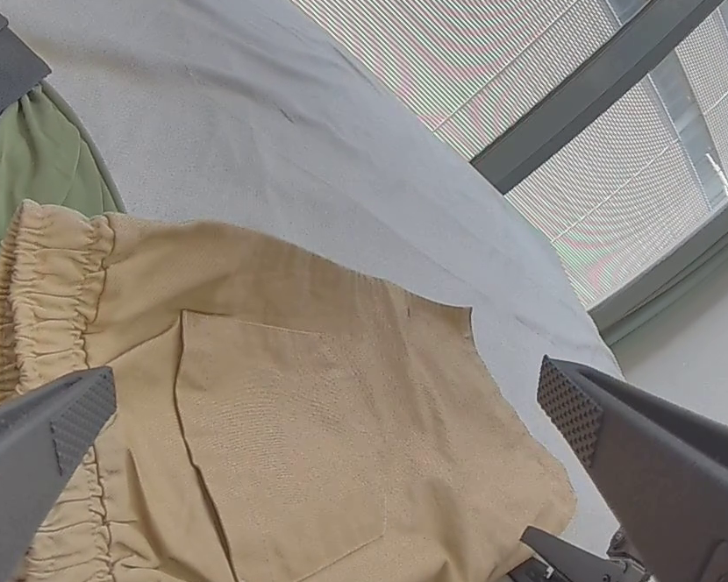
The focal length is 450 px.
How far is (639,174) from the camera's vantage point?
5.220ft

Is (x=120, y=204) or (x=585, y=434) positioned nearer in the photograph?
(x=585, y=434)

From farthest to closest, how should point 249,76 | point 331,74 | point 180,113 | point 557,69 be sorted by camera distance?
point 557,69
point 331,74
point 249,76
point 180,113

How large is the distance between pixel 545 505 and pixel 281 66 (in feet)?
1.955

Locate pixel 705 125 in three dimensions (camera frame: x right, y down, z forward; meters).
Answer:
(1.361, -0.543, 1.481)

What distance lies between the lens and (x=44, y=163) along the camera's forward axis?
170 mm

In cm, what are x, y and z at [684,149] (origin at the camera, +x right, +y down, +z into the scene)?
(128.0, -46.8, 154.4)

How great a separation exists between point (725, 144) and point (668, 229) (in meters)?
0.445

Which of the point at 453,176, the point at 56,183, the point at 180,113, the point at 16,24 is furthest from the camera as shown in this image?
the point at 453,176

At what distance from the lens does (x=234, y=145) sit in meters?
0.371

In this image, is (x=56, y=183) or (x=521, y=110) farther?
(x=521, y=110)

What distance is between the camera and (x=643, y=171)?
158.1 centimetres

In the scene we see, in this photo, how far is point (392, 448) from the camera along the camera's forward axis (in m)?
0.307

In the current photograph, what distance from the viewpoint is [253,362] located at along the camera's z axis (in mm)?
239

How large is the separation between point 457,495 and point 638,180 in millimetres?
1719

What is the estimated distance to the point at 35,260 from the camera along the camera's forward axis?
123 mm

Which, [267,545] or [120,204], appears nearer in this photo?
[267,545]

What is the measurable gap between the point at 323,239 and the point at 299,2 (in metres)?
0.903

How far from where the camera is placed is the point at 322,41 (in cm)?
86.1

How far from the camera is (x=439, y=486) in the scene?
0.309 meters

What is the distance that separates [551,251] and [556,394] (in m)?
1.605

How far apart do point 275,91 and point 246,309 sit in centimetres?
36.9

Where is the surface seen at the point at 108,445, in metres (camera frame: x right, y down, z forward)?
(-0.083, 0.057, 0.142)
